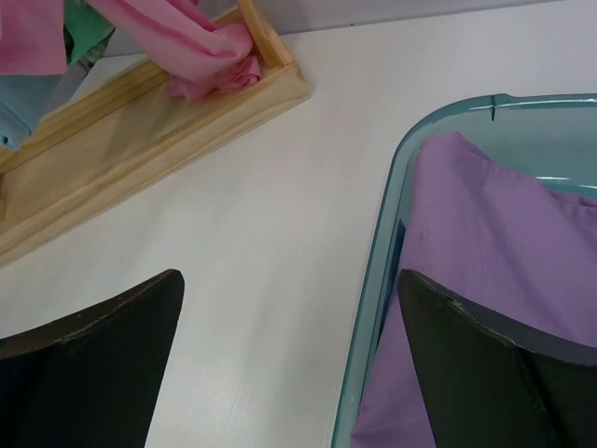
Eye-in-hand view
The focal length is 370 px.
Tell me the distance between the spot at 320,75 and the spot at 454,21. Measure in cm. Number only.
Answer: 19.4
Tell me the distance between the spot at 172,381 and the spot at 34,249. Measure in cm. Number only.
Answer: 34.1
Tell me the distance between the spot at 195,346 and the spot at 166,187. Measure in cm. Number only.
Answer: 24.1
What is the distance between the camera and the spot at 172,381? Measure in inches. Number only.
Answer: 14.5
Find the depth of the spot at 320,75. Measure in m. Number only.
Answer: 0.528
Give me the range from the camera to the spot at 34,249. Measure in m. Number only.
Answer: 0.542
